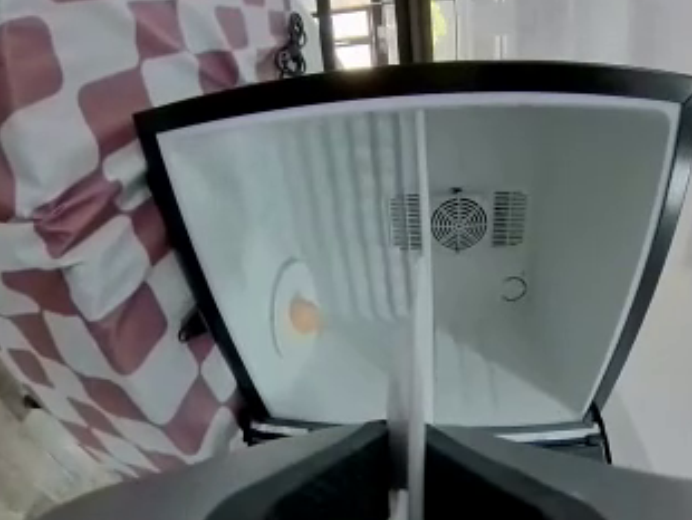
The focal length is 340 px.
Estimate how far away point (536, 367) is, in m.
0.444
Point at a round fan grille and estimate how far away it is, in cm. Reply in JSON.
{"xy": [460, 222], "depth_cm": 46.1}
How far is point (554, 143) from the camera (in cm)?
40.2
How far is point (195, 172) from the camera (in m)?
0.274
